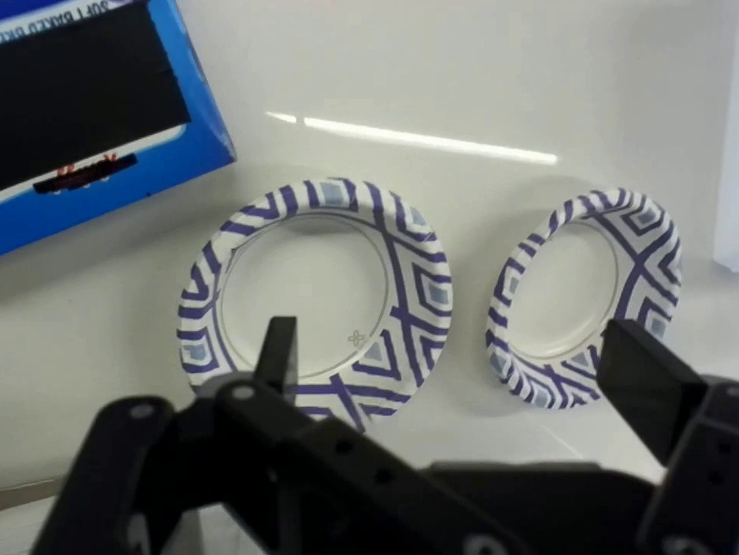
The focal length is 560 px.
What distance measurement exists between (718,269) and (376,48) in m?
0.33

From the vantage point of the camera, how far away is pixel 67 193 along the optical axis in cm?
21.9

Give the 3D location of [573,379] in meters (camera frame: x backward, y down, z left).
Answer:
(-0.392, 0.070, -0.138)

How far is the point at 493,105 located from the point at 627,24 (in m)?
0.10

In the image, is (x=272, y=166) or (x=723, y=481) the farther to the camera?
(x=272, y=166)

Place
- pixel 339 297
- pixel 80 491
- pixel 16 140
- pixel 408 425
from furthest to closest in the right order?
pixel 408 425 → pixel 339 297 → pixel 16 140 → pixel 80 491

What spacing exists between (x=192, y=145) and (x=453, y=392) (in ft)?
0.79

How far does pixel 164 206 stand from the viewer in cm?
27.4

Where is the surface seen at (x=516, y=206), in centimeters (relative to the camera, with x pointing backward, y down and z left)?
(-35.7, -4.4, -9.1)

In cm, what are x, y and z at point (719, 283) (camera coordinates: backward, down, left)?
(-45.5, 0.5, -27.1)

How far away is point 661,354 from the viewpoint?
0.14m

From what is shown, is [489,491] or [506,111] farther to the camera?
[506,111]

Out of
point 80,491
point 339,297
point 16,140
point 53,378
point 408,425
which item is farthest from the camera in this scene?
point 408,425

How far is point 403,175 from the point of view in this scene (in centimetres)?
32.0

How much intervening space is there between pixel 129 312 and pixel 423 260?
0.512ft

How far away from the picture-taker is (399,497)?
3.11 inches

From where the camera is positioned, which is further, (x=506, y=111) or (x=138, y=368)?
(x=506, y=111)

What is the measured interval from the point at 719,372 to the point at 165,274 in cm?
45.9

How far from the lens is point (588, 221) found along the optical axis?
38.1 cm

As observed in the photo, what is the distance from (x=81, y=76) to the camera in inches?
8.18

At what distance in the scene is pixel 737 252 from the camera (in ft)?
1.48

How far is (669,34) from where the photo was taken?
1.183 ft

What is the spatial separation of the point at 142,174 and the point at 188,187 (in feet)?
0.16
